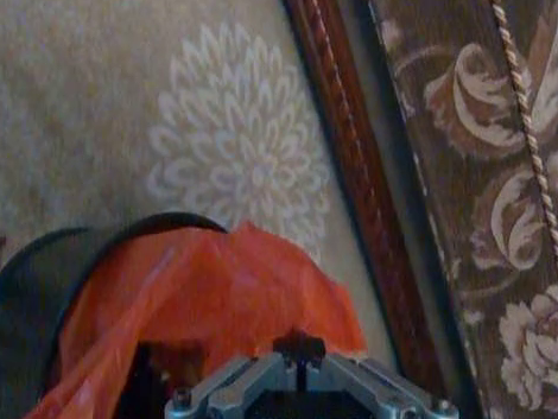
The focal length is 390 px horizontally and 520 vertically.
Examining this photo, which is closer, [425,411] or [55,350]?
[425,411]

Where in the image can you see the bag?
(214, 298)

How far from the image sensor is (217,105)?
2.249 ft

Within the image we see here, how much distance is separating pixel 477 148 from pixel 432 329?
40.3 cm

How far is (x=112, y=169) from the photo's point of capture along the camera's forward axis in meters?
0.547

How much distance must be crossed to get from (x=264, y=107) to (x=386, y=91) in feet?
0.760

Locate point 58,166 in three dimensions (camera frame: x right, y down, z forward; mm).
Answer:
(-284, -41, 497)

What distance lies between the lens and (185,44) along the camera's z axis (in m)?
0.649

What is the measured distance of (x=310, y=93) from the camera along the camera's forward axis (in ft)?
2.796

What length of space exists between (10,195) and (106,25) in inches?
8.80

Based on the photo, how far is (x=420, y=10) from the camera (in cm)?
54.1

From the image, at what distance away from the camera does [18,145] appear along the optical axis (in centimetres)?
46.6

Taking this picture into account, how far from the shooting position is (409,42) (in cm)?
56.4

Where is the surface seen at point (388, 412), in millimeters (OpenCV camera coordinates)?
(37, 51, 127)

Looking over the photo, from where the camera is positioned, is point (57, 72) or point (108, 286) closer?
point (108, 286)

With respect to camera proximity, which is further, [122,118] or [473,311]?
[473,311]

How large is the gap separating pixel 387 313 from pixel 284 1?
0.575 metres

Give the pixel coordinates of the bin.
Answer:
(18,311)

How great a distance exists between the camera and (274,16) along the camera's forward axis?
31.41 inches
